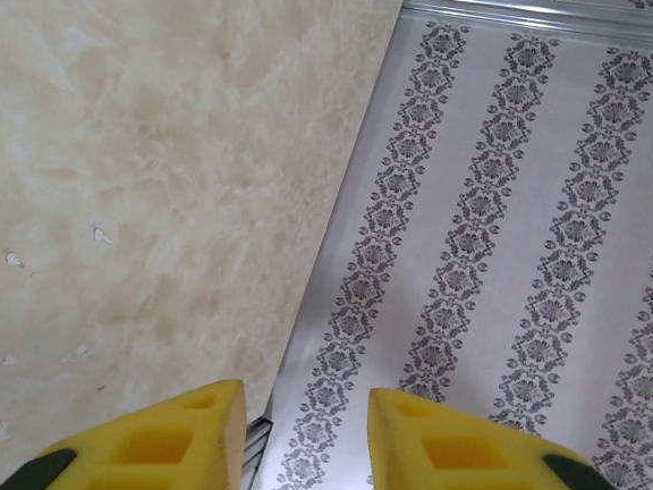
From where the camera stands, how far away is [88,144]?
0.224 meters

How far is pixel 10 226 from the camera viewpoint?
0.197 metres

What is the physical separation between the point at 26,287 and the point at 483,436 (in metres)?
0.225

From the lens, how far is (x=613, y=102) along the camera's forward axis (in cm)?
65.7

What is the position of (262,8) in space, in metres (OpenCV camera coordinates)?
(-0.049, -0.181, 0.336)

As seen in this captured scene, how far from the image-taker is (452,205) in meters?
0.697

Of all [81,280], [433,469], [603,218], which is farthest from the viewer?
[603,218]

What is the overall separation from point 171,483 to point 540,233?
2.268 feet

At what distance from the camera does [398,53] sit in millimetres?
746

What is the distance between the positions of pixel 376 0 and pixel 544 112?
30.4 centimetres

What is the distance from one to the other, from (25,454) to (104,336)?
0.076 m

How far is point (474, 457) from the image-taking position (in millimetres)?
74

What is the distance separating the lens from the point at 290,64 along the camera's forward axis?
409mm

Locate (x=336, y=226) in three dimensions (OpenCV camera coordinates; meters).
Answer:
(0.015, -0.031, 0.732)

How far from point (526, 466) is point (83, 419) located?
0.988 ft

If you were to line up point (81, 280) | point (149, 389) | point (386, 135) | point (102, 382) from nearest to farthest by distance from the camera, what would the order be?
point (81, 280), point (102, 382), point (149, 389), point (386, 135)

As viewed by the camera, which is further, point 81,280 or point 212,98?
point 212,98

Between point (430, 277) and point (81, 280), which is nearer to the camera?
point (81, 280)

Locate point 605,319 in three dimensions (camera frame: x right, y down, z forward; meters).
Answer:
(0.385, 0.102, 0.629)

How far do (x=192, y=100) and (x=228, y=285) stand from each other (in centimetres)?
18.9

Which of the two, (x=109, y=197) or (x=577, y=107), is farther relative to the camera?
(x=577, y=107)

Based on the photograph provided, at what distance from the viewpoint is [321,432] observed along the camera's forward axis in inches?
27.63

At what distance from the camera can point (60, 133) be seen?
0.678 feet
